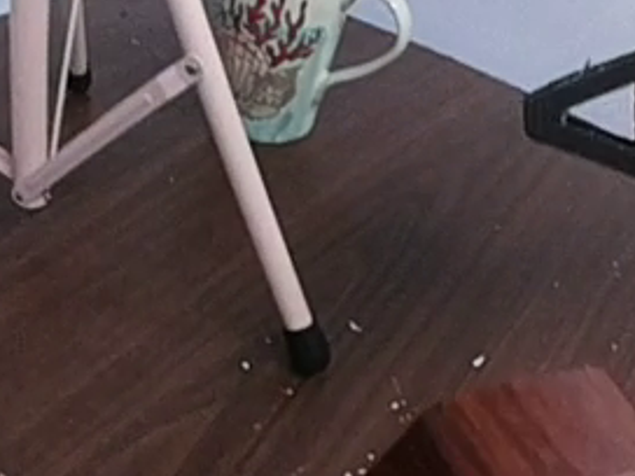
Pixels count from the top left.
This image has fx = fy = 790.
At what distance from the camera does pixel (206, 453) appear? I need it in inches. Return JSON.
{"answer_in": 13.1}
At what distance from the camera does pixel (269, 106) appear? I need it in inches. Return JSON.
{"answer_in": 20.8}
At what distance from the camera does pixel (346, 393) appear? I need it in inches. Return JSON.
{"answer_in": 14.8}
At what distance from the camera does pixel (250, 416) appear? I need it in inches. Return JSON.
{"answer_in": 14.0}
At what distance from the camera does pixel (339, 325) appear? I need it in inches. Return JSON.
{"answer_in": 16.3}
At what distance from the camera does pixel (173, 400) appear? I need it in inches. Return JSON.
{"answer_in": 14.0}
